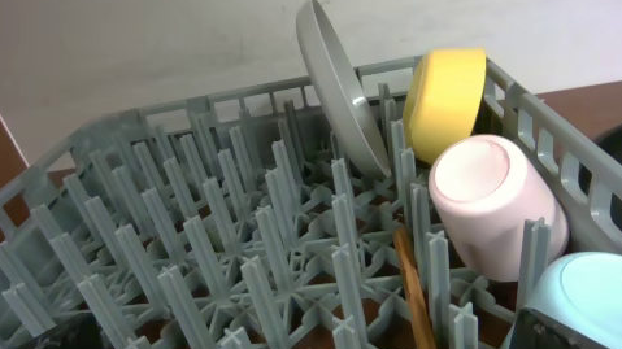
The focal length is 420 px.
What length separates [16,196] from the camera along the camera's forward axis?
409mm

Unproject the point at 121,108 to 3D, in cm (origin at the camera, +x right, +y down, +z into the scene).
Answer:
(-28.7, -10.0, 63.7)

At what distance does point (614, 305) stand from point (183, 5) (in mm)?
564

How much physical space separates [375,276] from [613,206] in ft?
0.54

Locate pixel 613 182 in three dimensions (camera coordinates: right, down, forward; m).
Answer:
(0.171, 0.004, 0.236)

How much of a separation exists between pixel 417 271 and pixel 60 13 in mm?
576

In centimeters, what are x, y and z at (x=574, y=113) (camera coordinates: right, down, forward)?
(32.3, -7.5, 51.5)

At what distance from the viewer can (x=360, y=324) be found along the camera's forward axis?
26.2 cm

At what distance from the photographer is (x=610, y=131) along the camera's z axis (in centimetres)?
41.5

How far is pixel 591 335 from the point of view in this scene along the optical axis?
149mm

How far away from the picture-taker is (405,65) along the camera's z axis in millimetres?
498

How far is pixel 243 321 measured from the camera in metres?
0.30

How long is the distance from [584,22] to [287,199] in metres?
0.45

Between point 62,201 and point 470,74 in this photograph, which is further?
point 62,201

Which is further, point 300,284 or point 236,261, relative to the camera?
point 236,261

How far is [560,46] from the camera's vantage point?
1.820 feet

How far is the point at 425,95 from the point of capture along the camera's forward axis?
0.36m

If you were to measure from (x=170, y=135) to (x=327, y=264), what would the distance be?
0.32 m

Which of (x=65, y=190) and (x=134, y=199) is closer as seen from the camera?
(x=134, y=199)

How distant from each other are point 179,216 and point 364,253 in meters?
0.21

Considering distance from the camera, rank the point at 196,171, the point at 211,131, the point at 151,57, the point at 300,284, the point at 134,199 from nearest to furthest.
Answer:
the point at 300,284 < the point at 134,199 < the point at 196,171 < the point at 211,131 < the point at 151,57

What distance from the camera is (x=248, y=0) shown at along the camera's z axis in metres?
0.55

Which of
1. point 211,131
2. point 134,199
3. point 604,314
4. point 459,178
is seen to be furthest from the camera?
point 211,131
